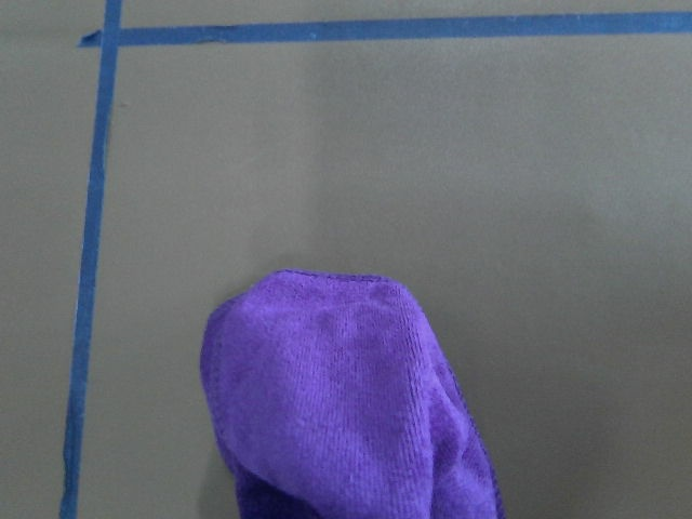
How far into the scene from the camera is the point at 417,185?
24.4 cm

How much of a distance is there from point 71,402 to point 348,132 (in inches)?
7.97

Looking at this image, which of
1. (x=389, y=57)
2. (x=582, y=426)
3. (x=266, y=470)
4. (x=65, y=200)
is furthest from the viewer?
(x=65, y=200)

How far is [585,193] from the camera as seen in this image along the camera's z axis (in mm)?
233

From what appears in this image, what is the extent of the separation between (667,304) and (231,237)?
0.683 feet

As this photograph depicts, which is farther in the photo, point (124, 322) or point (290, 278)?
point (124, 322)

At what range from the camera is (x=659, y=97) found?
0.23 meters

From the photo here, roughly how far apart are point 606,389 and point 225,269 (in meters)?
0.19

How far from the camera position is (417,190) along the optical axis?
0.24 meters

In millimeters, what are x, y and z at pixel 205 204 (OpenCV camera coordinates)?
(-73, -27, 259)

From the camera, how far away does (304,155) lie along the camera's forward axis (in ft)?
0.83

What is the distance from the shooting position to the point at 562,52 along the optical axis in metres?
0.24

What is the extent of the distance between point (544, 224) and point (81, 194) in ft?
0.79

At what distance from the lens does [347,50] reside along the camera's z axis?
9.98 inches

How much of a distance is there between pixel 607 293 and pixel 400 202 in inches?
4.08

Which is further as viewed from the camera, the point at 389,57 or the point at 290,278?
the point at 389,57

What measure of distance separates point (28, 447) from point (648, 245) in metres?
0.33

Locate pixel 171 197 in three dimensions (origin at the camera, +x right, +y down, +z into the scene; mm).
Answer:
(-92, -32, 262)

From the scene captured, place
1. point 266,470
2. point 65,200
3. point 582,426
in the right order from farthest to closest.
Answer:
point 65,200
point 582,426
point 266,470

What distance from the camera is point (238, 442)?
17.7 cm

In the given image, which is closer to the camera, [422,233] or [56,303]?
[422,233]

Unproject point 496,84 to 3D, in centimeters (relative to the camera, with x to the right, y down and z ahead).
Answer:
(7.2, -8.4, 24.1)

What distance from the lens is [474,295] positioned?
0.24m
